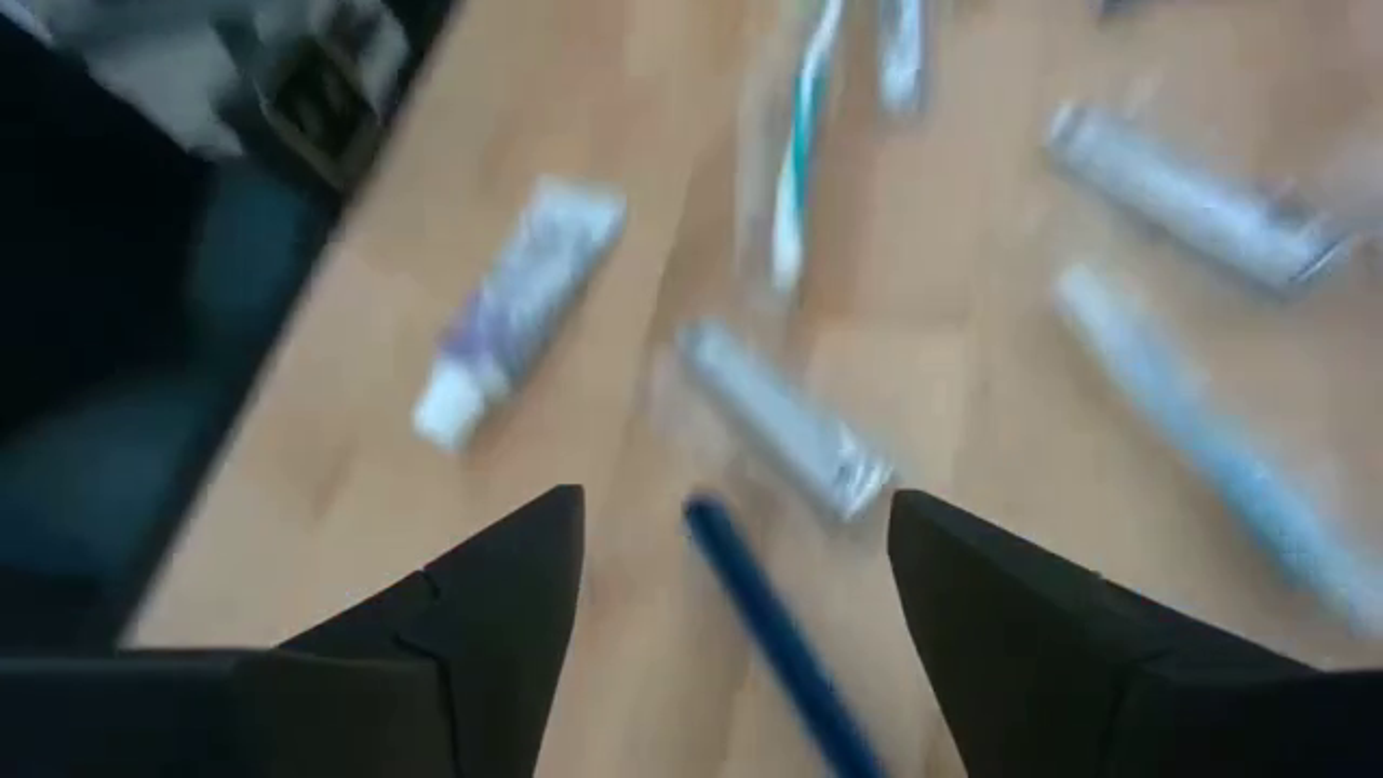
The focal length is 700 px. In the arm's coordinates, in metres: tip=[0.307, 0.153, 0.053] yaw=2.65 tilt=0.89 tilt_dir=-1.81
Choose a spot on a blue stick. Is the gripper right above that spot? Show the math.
Blue stick: at (772, 623)
Where the gripper would land: (811, 598)
Error right in the picture ≈ -0.008 m
Error up in the picture ≈ -0.006 m
Picture right, in the arm's axes = (cos(yaw), sin(yaw)) = (cos(2.65), sin(2.65)) = (-0.882, 0.472)
Picture up, in the arm's axes = (-sin(yaw), cos(yaw)) = (-0.472, -0.882)
Move = error right · picture right + error up · picture up = -0.008 · (-0.882, 0.472) + (-0.006) · (-0.472, -0.882) = (0.010, 0.002) m
Target = tip + move = (0.307, 0.153) + (0.010, 0.002) = (0.317, 0.155) m
Length of the move = √(0.010² + 0.002²) = 0.010 m
Lined up (within 0.02 m)? 0.010 < 0.02, so yes
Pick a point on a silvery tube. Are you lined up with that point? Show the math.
Silvery tube: at (789, 422)
Where the gripper would land: (811, 598)
Error right in the picture ≈ 0.000 m
Error up in the picture ≈ 0.042 m
Picture right, in the arm's axes = (cos(yaw), sin(yaw)) = (cos(2.65), sin(2.65)) = (-0.882, 0.472)
Picture up, in the arm's axes = (-sin(yaw), cos(yaw)) = (-0.472, -0.882)
Move = error right · picture right + error up · picture up = 0.000 · (-0.882, 0.472) + 0.042 · (-0.472, -0.882) = (-0.020, -0.037) m
Target = tip + move = (0.307, 0.153) + (-0.020, -0.037) = (0.287, 0.116) m
Length of the move = √((-0.020)² + (-0.037)²) = 0.042 m
Lined up (within 0.02 m)? 0.042 ≥ 0.02, so no
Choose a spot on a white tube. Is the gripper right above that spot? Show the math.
White tube: at (519, 303)
Where the gripper would land: (811, 598)
Error right in the picture ≈ -0.078 m
Error up in the picture ≈ 0.089 m
Picture right, in the arm's axes = (cos(yaw), sin(yaw)) = (cos(2.65), sin(2.65)) = (-0.882, 0.472)
Picture up, in the arm's axes = (-sin(yaw), cos(yaw)) = (-0.472, -0.882)
Move = error right · picture right + error up · picture up = -0.078 · (-0.882, 0.472) + 0.089 · (-0.472, -0.882) = (0.027, -0.115) m
Target = tip + move = (0.307, 0.153) + (0.027, -0.115) = (0.334, 0.038) m
Length of the move = √(0.027² + (-0.115)²) = 0.118 m
Lined up (within 0.02 m)? 0.118 ≥ 0.02, so no
